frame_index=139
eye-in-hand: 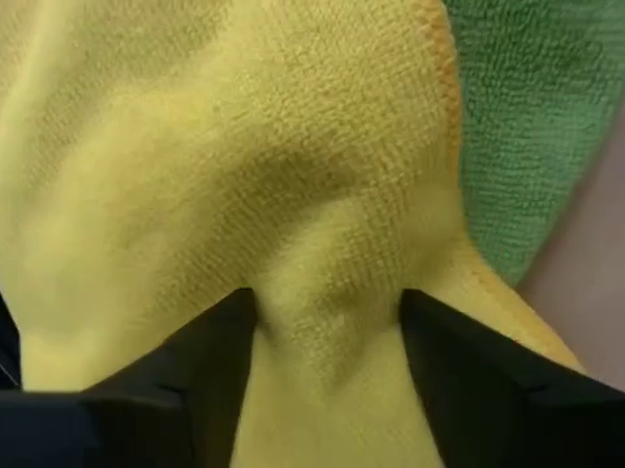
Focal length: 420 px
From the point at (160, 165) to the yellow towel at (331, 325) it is 5.6 cm.
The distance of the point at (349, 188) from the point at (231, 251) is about 3.3 cm.
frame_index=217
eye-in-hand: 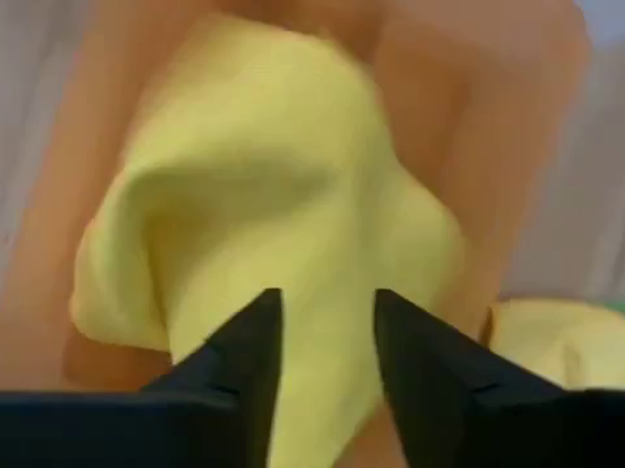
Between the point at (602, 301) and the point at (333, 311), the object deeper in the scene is the point at (602, 301).
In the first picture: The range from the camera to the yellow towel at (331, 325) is 10.4 cm.
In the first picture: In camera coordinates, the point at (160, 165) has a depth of 9.9 cm.
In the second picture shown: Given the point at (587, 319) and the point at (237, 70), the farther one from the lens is the point at (587, 319).
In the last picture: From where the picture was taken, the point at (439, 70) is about 22.8 cm away.
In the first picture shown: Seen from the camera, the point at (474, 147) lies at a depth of 11.3 cm.
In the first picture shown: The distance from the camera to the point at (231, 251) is 10.3 cm.
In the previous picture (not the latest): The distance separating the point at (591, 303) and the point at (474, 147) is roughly 6.2 cm.
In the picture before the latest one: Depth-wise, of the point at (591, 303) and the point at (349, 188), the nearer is the point at (349, 188).
